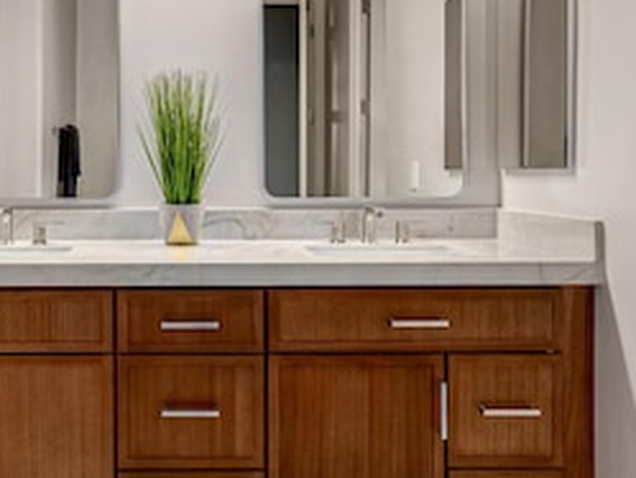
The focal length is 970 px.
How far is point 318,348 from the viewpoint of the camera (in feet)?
7.47

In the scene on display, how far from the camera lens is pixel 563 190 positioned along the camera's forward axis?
2.56 m

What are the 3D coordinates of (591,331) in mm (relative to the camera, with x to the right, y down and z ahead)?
(628, 210, 2390)

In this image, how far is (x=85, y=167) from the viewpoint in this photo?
2.86m

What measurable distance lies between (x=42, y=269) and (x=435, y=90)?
53.5 inches

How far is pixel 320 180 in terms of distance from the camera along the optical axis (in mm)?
2938

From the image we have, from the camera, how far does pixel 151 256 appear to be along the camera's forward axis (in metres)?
2.37

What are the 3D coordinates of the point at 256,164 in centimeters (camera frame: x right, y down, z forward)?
(-19, -23, 293)

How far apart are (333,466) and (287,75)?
119 centimetres

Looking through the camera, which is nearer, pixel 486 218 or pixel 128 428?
pixel 128 428

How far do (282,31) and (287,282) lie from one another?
3.17 feet

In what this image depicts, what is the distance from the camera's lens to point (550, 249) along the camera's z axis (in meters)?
2.53

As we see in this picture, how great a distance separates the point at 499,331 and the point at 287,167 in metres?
0.89

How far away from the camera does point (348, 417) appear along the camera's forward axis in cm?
229

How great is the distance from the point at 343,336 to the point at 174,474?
50 cm

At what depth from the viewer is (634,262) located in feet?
7.15

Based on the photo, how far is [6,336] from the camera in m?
2.18

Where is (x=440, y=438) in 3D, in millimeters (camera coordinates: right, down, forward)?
(273, 455, 2321)

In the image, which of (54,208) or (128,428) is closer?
(128,428)

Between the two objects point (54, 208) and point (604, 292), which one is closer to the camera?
point (604, 292)

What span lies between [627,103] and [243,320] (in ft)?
3.15
